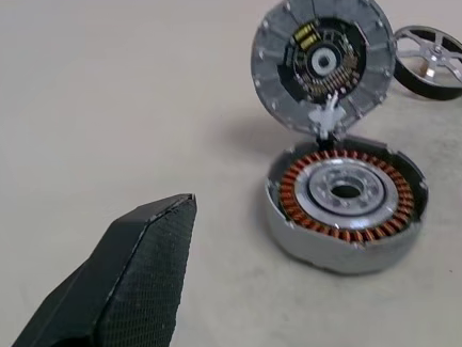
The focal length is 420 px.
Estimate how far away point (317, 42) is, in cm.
22.0
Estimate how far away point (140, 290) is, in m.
0.070
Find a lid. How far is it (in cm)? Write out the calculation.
Pixel: (322, 65)
Edges: (265, 105), (382, 10)
Size in the image = √((382 − 265)² + (105 − 10)²) = 151 px
Real size ≈ 7.8 cm
Depth = focal length × real size / size in the image = 420 × 7.8 / 151 = 21.7 cm
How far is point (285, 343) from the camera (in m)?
0.179
